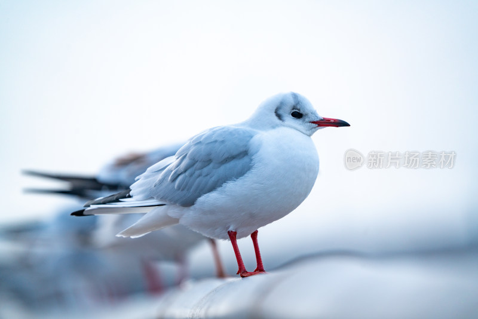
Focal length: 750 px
Find the distance between the surface at (x=105, y=204) and the seagull at (x=229, y=178). A rough figure will do.
6 in

How far do you reckon the surface at (x=156, y=188) is from the surface at (x=270, y=119)? A rough figure will do.
6 in

Please tell me the depth of the seagull at (x=229, y=178) as seen from the camera. A rough figure will do.
31 in

Range to the surface at (x=156, y=188)? A rough figure will do.
33 in

Range to the surface at (x=231, y=167)? A rough figure will do.
31 in

The surface at (x=105, y=204) — depth? A rough figure will do.
32 in

How far does the surface at (x=270, y=119) lie from the point of view of this shot? A rough figure will do.
32 in

